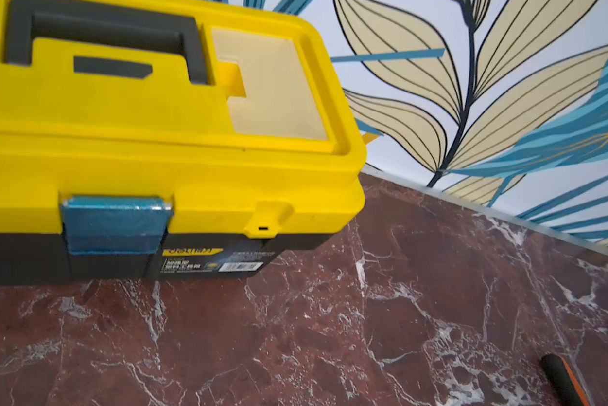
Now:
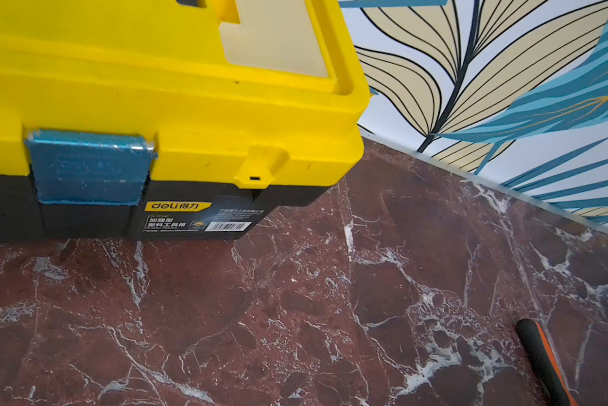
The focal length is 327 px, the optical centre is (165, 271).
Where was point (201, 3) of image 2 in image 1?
[211, 81]
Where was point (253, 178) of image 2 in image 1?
[262, 229]
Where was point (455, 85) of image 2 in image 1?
[459, 125]
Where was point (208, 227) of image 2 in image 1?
[222, 267]
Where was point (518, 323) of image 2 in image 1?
[544, 358]
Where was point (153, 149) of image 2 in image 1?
[170, 209]
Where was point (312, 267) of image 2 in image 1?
[325, 304]
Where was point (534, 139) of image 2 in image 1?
[546, 173]
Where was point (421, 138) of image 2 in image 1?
[430, 174]
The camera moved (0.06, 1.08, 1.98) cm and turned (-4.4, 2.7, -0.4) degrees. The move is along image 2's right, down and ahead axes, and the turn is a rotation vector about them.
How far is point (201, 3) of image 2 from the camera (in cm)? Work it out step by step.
Same point in image 1: (211, 81)
Lens distortion: small, but non-square pixels can throw off triangulation
Estimated depth ≈ 19.2 cm
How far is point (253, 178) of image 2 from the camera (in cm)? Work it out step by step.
Same point in image 1: (262, 229)
Lens distortion: small, but non-square pixels can throw off triangulation
Estimated depth ≈ 21.5 cm
